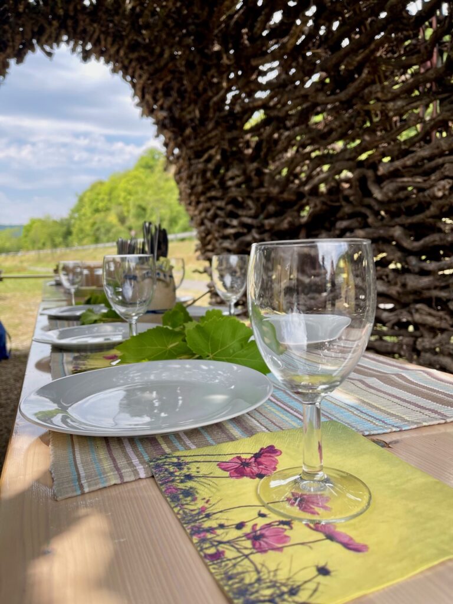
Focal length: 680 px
Along its longest axis, the wine glass at pixel [312, 357] measures 16.3 centimeters.
Measured end to end, the glass rim at pixel [312, 242] is approximately 6.8 centimeters.
In reality, between the wine glass base at pixel [315, 495] and the white plate at pixel [146, 397], the bigger object is the white plate.
Comparing the green leaf at pixel [226, 342] and the glass rim at pixel [312, 242], the smaller distance from the camera belongs to the glass rim.
